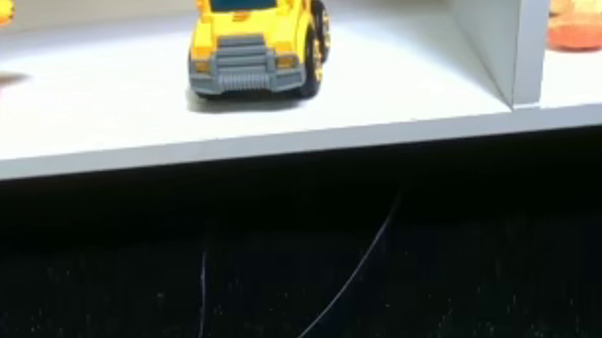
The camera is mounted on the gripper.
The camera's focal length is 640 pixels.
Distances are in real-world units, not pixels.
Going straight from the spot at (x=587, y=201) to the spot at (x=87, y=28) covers 0.35 m.
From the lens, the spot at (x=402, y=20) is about 0.40 m away.
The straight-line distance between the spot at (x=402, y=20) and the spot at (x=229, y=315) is 0.21 m.
